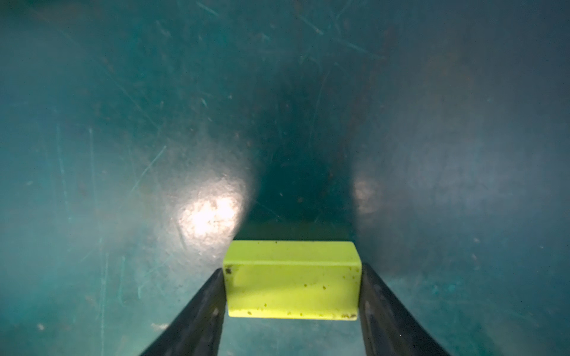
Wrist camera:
1. Work out how far the gripper fingertips are from the yellow-green block. Answer in centimetres.
0.7
